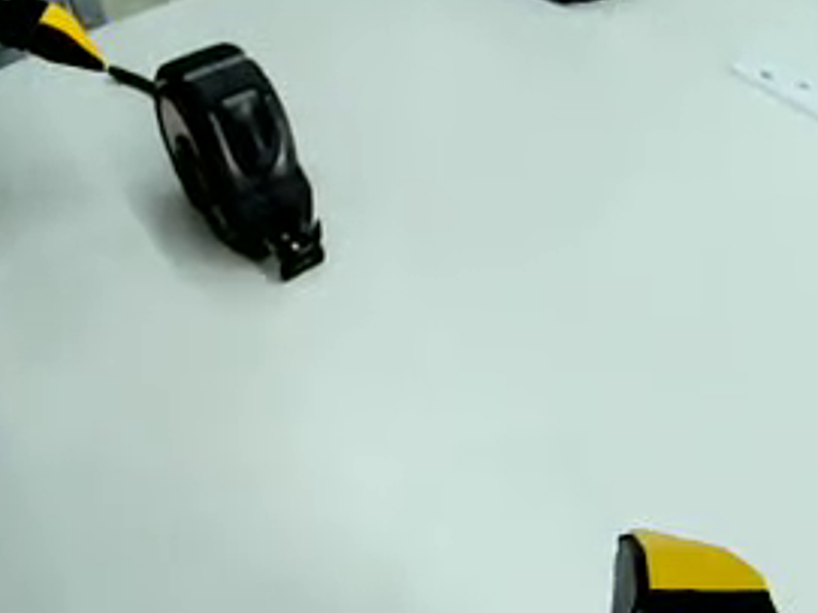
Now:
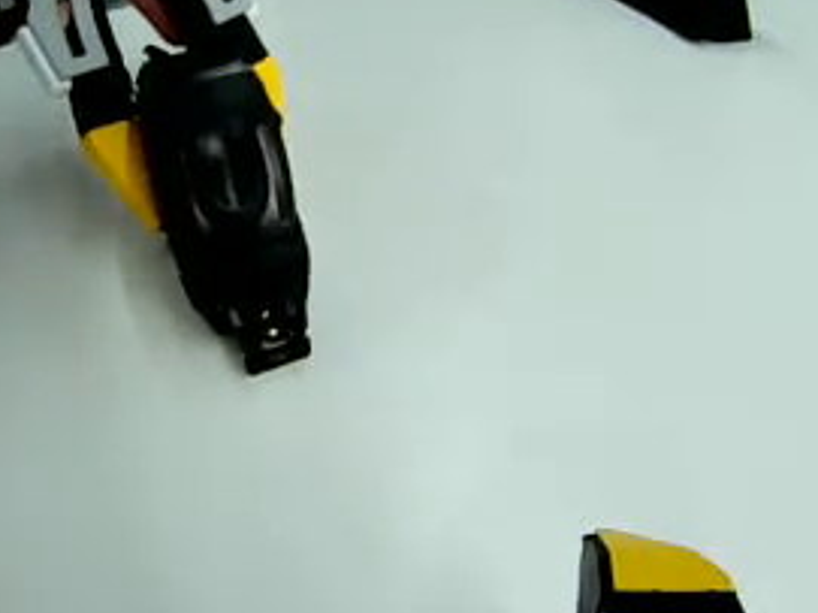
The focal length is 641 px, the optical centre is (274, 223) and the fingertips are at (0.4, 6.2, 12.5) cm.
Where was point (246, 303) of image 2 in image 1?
[270, 230]
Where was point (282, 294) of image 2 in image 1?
[297, 219]
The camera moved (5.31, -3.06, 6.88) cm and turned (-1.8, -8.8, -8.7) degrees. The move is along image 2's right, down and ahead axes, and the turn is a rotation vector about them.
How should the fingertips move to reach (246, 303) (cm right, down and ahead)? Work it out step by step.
Match in image 1: (270, 230)
Lens distortion: small
Corrected for the turn = (270, 230) rotated by (1.8, 8.8, 8.7) degrees = (369, 217)
Disparity in x = 369 − 246 = 123 px
Pixels from centre = 369 − 274 = 95 px
Depth = (focal length × move right − pixels from centre × move ahead) ÷ disparity = (641 × 5.31 − 95 × 6.88) ÷ 123 = (3403.71 − 653.6) ÷ 123 = 2750.11 ÷ 123 = 22.4 cm
Right of the camera = (x − centre x) × depth ÷ focal length = (246 − 274) × 22.4 ÷ 641 = -1.0 cm
Down from the camera = (y − centre y) × depth ÷ focal length = (303 − 223) × 22.4 ÷ 641 = 2.8 cm
Offset = (right, down, depth) − fingertips = (-1.0, 2.8, 22.4) − (0.4, 6.2, 12.5) = (-1.4, -3.4, 9.9) cm
Would closing now pinch that exact spot? no
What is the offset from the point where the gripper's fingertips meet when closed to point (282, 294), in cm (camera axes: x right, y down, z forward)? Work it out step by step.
Match in image 1: (297, 219)
Lens distortion: small
Corrected for the turn = (297, 219) rotated by (1.8, 8.8, 8.7) degrees = (398, 210)
Disparity in x = 398 − 282 = 116 px
Pixels from centre = 398 − 274 = 124 px
Depth = (focal length × move right − pixels from centre × move ahead) ÷ disparity = (641 × 5.31 − 124 × 6.88) ÷ 116 = (3403.71 − 853.12) ÷ 116 = 2550.59 ÷ 116 = 22.0 cm
Right of the camera = (x − centre x) × depth ÷ focal length = (282 − 274) × 22.0 ÷ 641 = 0.3 cm
Down from the camera = (y − centre y) × depth ÷ focal length = (294 − 223) × 22.0 ÷ 641 = 2.4 cm
Offset = (right, down, depth) − fingertips = (0.3, 2.4, 22.0) − (0.4, 6.2, 12.5) = (-0.1, -3.8, 9.5) cm
Would closing now pinch that exact spot? no
